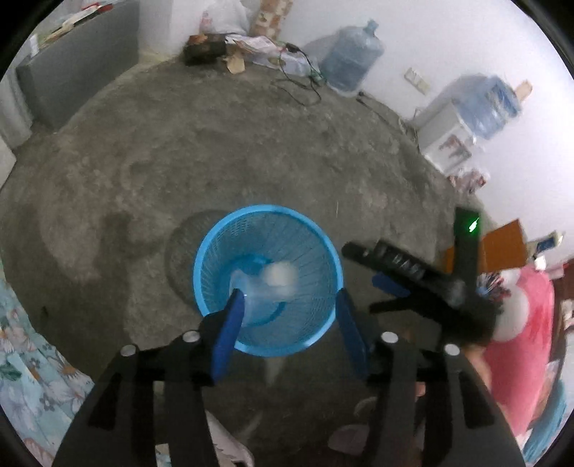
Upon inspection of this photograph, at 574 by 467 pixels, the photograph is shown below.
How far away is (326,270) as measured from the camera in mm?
409

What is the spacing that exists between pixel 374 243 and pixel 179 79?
3.447 ft

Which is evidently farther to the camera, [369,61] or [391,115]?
[391,115]

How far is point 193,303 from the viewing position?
0.49 metres

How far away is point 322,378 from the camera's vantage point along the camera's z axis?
54.1 cm

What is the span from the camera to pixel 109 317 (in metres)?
0.40

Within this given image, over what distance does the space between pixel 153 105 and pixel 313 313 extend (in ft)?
2.92

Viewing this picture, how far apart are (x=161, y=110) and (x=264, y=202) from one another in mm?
543

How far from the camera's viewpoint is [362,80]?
0.94 meters

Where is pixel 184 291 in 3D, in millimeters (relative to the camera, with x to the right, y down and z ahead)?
(-252, 121, 495)

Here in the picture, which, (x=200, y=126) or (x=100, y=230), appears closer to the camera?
(x=100, y=230)

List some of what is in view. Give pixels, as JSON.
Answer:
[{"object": "blue mesh wastebasket", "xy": [267, 216]}]

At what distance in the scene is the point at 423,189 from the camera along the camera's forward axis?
3.198ft

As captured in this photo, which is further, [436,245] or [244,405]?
[436,245]

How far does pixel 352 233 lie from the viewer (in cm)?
71.6

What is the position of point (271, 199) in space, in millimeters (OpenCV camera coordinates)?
(-47, -127, 650)

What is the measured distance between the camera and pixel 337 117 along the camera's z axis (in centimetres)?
89.9

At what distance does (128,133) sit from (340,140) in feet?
2.72
